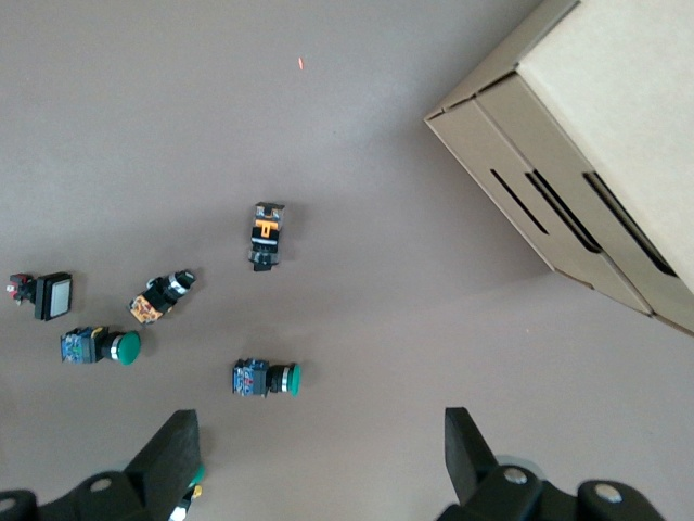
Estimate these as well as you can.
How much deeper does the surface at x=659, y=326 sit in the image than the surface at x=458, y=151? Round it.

8 cm

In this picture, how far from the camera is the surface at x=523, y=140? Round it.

29 cm

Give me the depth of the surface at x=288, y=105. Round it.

46 cm

